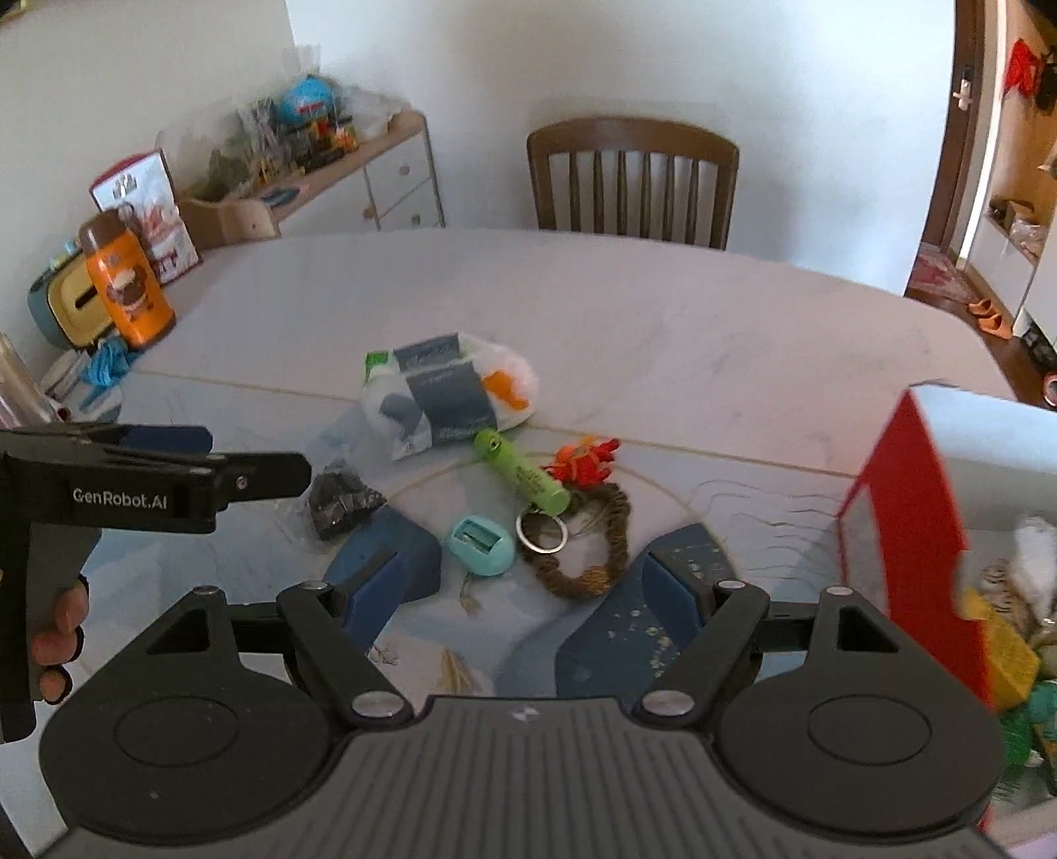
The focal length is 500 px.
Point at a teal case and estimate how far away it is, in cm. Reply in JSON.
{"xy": [481, 544], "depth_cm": 26.3}
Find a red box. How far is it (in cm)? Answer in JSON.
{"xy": [918, 528], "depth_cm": 16.3}
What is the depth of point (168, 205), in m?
0.566
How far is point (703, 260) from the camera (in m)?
0.474
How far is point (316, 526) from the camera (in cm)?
28.3
